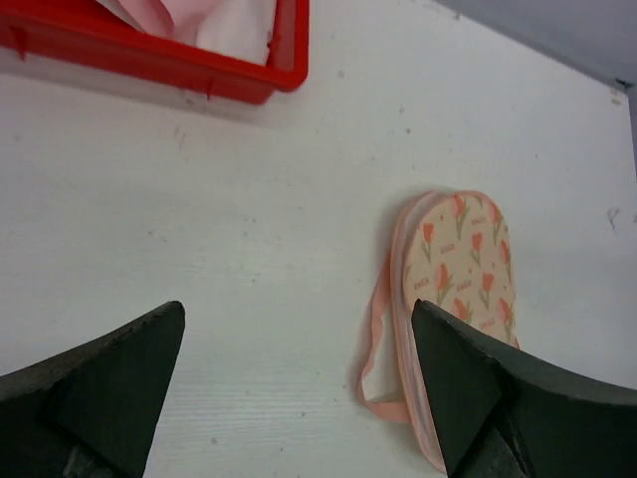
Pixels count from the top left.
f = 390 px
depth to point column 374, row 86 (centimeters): 47
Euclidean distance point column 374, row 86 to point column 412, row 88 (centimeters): 6
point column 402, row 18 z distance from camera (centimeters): 51
